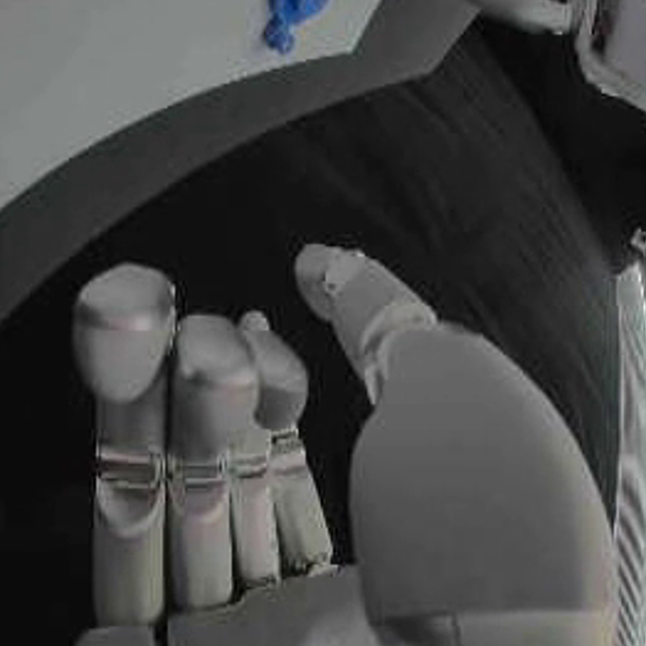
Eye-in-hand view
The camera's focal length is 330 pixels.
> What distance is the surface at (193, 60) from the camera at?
0.20 m.
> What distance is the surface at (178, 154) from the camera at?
0.27 m.
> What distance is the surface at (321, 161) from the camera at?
0.85 m.
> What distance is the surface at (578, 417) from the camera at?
1.20 m.
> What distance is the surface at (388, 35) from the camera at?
0.39 m.
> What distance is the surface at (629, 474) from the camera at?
1.28 m.
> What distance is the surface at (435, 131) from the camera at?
1.20 m.
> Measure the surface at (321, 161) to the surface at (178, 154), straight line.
0.63 m.
